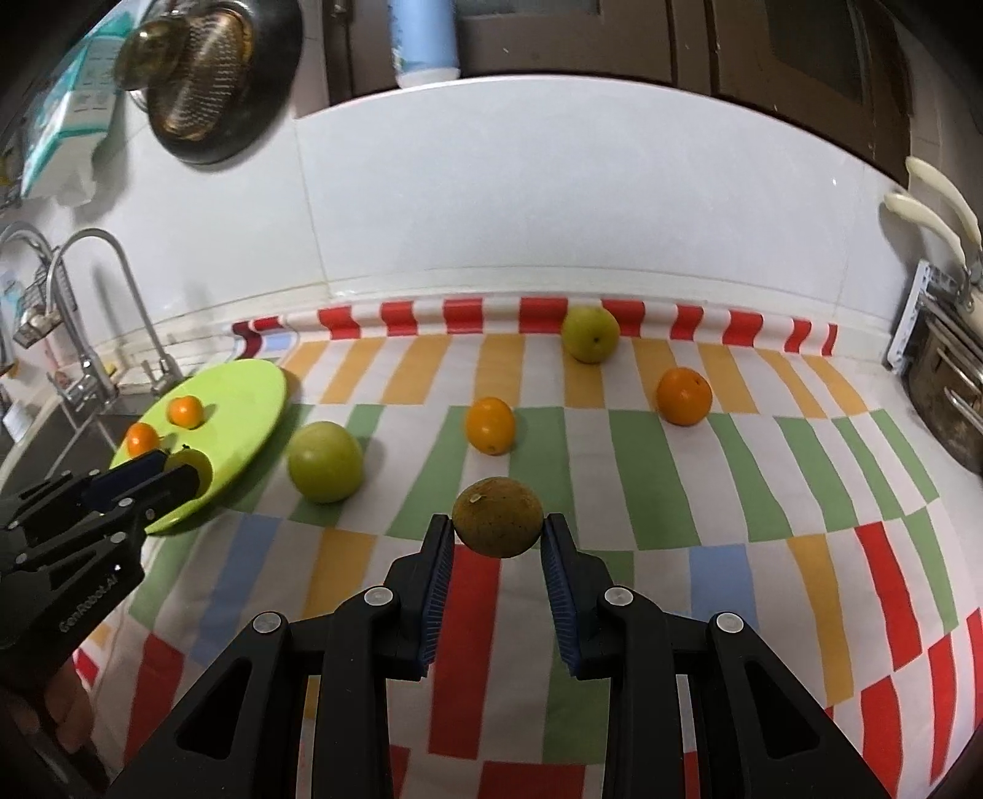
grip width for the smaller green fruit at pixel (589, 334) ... 4.9 centimetres.
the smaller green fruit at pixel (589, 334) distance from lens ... 29.2 centimetres.
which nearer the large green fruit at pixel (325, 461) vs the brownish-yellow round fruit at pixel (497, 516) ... The brownish-yellow round fruit.
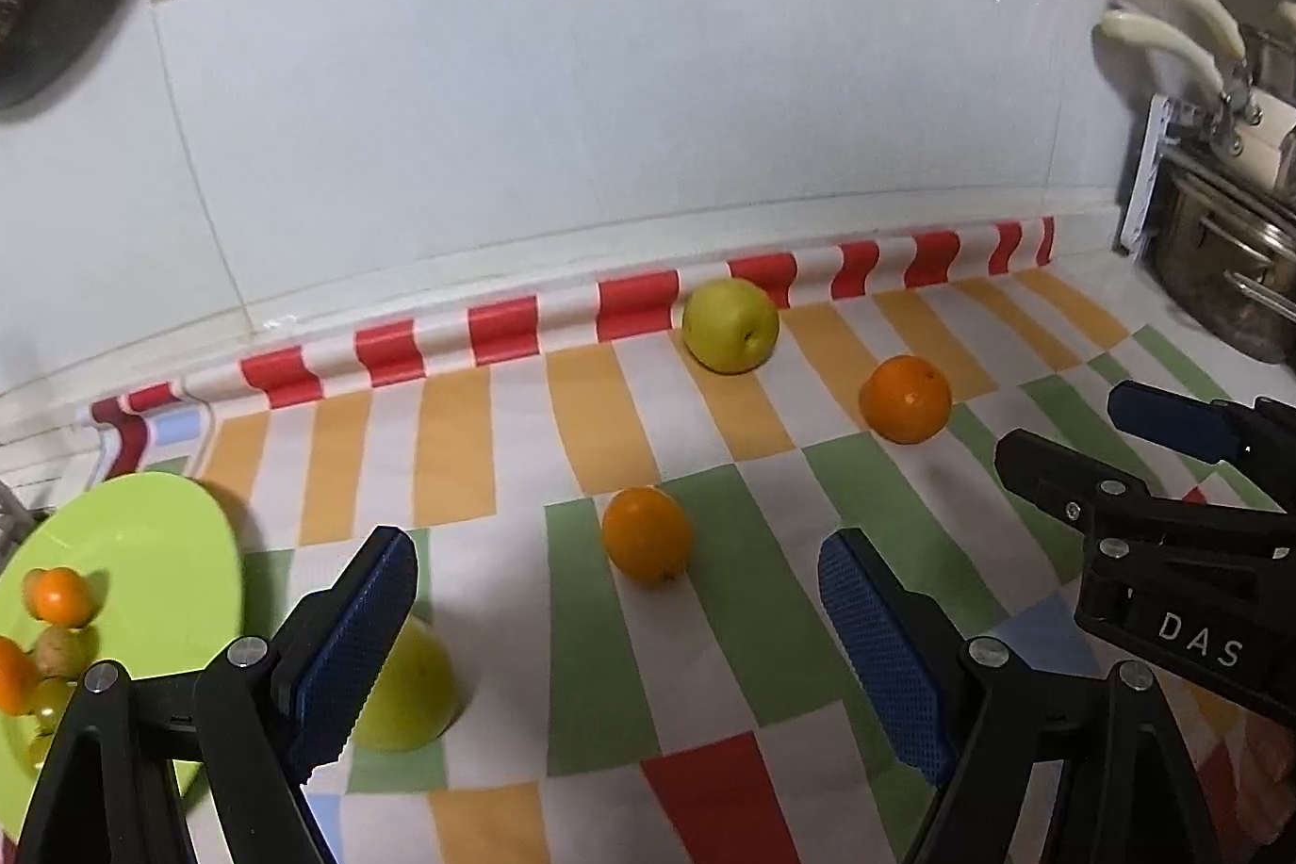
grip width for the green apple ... 5.0 centimetres.
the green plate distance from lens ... 20.6 centimetres.
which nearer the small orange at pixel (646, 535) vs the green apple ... The small orange.
